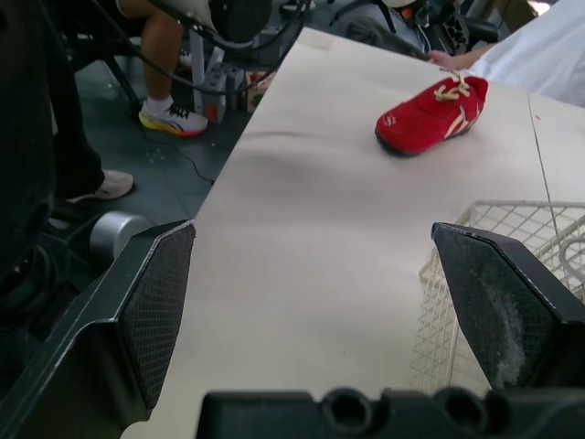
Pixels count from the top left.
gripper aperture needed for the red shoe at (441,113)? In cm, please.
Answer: 6.6 centimeters.
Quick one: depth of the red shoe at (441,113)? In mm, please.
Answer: 428 millimeters.
